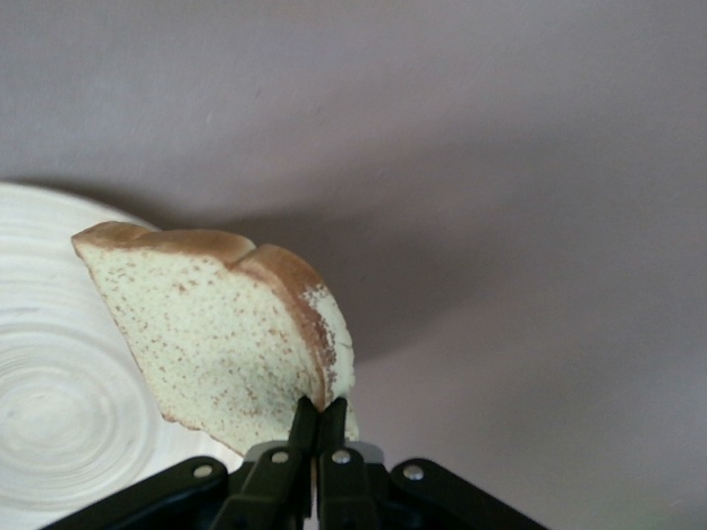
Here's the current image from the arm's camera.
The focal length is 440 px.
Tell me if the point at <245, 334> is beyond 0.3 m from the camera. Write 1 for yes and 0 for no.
0
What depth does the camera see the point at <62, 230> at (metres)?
0.228 m
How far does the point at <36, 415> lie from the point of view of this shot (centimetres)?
26.4 cm
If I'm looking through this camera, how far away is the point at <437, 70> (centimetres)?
25.8 cm
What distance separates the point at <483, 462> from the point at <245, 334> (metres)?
0.266 m
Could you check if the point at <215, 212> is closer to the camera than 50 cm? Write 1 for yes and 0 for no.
1
